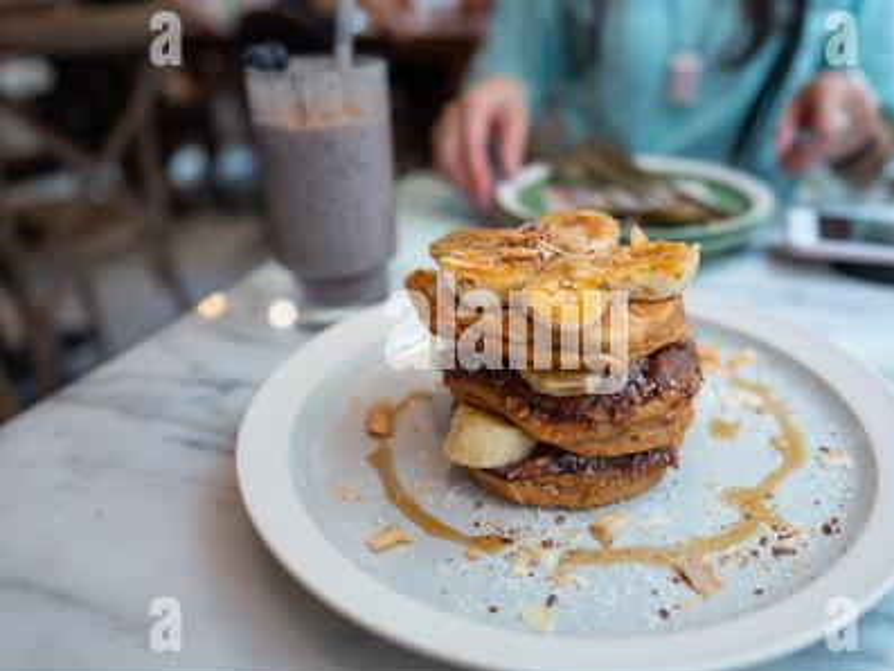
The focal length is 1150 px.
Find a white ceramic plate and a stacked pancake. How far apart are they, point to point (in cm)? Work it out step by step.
White ceramic plate: at (602, 602), depth ~ 43.8 cm
Stacked pancake: at (564, 356), depth ~ 46.4 cm
Difference across the image ~ 9.4 cm
Depth difference = 46.4 - 43.8 = 2.6 cm
Straight-line distance = sqrt(difference across the image**2 + depth difference**2) = sqrt(9.4**2 + 2.6**2) = 9.8 cm
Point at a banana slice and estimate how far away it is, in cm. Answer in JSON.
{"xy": [573, 381], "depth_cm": 47.5}
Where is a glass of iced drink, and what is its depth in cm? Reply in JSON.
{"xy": [327, 174], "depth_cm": 65.4}
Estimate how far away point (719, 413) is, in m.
0.560
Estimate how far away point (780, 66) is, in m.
0.974
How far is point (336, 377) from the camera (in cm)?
57.7
